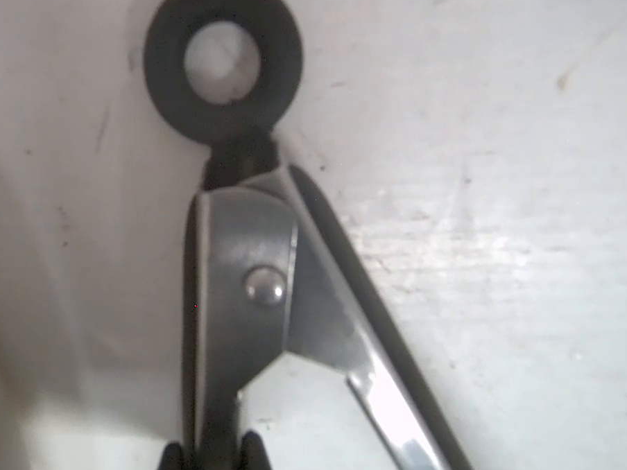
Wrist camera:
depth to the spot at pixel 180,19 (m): 0.06
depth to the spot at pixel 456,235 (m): 0.09
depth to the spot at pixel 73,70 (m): 0.06
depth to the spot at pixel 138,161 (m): 0.07
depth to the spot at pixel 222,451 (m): 0.08
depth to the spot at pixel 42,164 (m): 0.07
